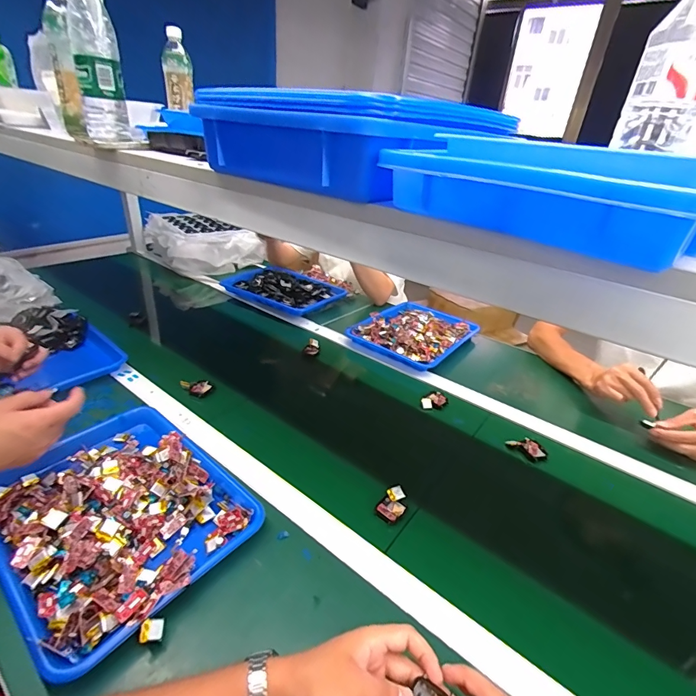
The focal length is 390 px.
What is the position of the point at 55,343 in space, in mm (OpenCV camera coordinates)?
(-622, -9, 833)

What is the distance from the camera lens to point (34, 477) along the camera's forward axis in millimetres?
539

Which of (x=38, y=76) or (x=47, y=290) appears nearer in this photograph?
(x=38, y=76)

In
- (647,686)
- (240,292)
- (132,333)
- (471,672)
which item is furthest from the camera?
(132,333)

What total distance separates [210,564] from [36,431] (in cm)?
26.6

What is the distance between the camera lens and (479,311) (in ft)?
7.69

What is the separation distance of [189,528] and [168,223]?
1.09 meters

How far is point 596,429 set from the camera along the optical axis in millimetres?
800

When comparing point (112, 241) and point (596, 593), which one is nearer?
point (596, 593)

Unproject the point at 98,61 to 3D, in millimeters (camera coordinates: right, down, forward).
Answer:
(-373, -428, 585)

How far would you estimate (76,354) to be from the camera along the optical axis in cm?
83.9

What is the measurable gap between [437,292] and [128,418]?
2.17 meters

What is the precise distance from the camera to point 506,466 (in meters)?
1.19

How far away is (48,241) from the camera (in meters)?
1.68

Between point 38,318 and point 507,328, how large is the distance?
7.408 feet

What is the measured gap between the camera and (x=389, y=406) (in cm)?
138.6

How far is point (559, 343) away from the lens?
92.1 centimetres

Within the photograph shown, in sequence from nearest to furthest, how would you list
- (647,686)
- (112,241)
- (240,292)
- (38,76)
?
(647,686), (38,76), (240,292), (112,241)

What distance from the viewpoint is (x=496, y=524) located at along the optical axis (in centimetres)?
117.5

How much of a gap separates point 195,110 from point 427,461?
1215 mm

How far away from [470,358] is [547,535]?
0.55m

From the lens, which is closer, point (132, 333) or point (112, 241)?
point (132, 333)

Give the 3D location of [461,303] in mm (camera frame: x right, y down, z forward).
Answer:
(707, -274, 2426)
